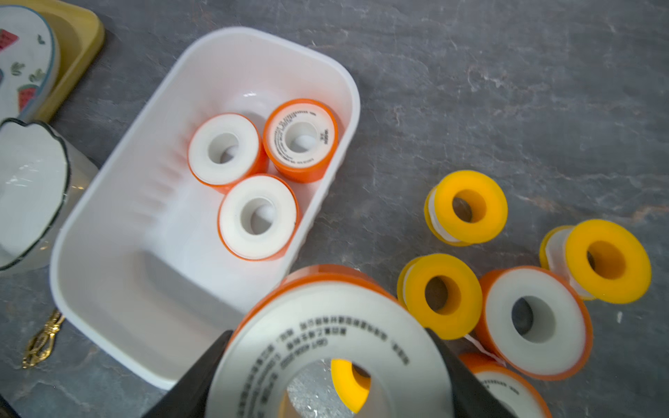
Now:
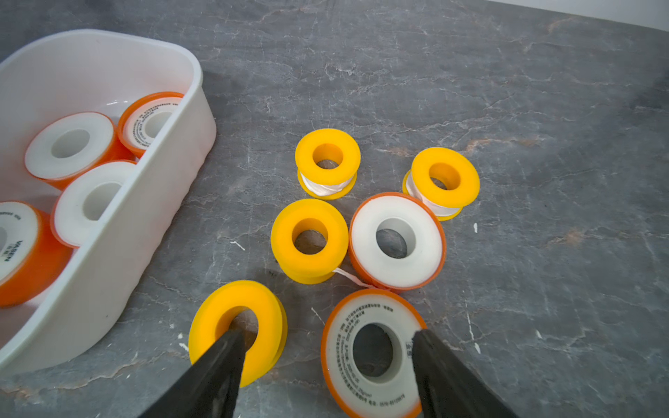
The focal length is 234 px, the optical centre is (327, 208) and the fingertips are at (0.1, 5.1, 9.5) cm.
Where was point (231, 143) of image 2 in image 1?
[357, 159]
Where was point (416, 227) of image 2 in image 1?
[559, 314]
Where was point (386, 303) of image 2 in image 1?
[513, 385]
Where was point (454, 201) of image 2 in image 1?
[613, 294]
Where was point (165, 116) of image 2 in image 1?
[302, 125]
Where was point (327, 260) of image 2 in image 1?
[458, 325]
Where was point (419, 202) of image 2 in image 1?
[565, 283]
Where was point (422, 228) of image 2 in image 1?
[566, 317]
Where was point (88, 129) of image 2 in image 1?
[236, 134]
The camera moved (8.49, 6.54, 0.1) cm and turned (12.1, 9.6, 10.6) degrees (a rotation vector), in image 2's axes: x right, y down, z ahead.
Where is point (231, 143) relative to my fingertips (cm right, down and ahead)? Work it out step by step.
In image 1: (357, 159)
Lens distortion: small
With the camera's turn undone = (357, 159) rotated by (-12.1, -9.6, -10.6) degrees = (313, 208)
Shift in x = 313 - 231 = 82 px
Pixels from centre = 313 - 327 = -14 px
Depth = (focal length * move right - pixels from centre * move ahead) / shift = (234 * 8.49 - (-14) * 0.1) / 82 = (1986.66 - (-1.4)) / 82 = 1988.06 / 82 = 24.2 cm
Right of the camera ~ -9.9 cm
Down from the camera ~ -6.3 cm
Offset = (right, down, depth) - fingertips = (-9.9, -6.3, 24.2) - (0.1, 5.1, 9.5) = (-10.0, -11.4, 14.7) cm
Between the fingers? no
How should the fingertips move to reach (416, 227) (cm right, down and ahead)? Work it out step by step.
In image 1: (559, 314)
Lens distortion: small
With the camera's turn undone = (559, 314) rotated by (-12.1, -9.6, -10.6) degrees = (527, 317)
Shift in x = 527 - 416 = 111 px
Pixels from centre = 527 - 327 = 200 px
Depth = (focal length * move right - pixels from centre * move ahead) / shift = (234 * 8.49 - 200 * 0.1) / 111 = (1986.66 - 20) / 111 = 1966.66 / 111 = 17.7 cm
Right of the camera = (x - centre x) * depth / focal length = (416 - 327) * 17.7 / 234 = 6.7 cm
Down from the camera = (y - centre y) * depth / focal length = (227 - 208) * 17.7 / 234 = 1.4 cm
Offset = (right, down, depth) - fingertips = (6.7, 1.4, 17.7) - (0.1, 5.1, 9.5) = (6.6, -3.7, 8.2) cm
Between the fingers? no
